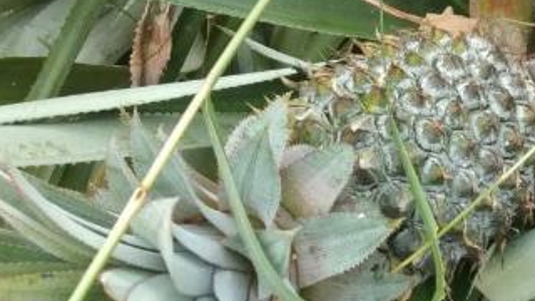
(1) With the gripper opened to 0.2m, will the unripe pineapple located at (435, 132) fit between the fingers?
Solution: Yes.
